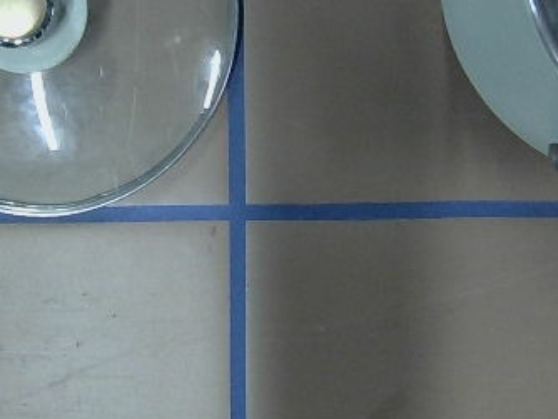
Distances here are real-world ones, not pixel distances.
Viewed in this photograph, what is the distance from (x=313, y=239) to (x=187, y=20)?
0.151m

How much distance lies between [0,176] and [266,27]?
18.4cm

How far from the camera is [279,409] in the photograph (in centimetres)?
48.9

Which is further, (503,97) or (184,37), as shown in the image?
(184,37)

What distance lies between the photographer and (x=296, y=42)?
0.459 meters

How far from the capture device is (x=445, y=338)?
48.9 centimetres

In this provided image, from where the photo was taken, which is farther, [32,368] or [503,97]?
[32,368]

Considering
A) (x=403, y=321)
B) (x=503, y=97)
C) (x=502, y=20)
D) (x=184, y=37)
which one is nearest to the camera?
(x=502, y=20)

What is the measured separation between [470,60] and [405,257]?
132 millimetres

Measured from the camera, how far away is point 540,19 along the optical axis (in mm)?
338

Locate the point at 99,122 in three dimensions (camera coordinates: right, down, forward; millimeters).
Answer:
(-108, -53, 458)

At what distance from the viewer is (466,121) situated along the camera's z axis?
0.472 metres

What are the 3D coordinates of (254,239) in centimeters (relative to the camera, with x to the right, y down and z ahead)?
(-1.5, 1.8, 47.4)

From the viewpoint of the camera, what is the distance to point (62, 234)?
466 mm

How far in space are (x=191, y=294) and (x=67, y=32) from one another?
17.4 centimetres

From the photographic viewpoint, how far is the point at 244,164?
46.7 centimetres

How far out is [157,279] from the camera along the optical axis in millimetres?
473

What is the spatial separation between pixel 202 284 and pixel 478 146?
0.185 metres

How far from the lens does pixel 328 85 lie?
0.464 metres

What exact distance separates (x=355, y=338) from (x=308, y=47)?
0.179m

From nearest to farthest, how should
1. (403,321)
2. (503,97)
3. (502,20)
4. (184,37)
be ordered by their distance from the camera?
(502,20) → (503,97) → (184,37) → (403,321)

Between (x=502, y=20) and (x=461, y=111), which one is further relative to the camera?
(x=461, y=111)

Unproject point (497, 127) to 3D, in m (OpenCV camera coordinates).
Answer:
(0.128, -0.048, 0.473)
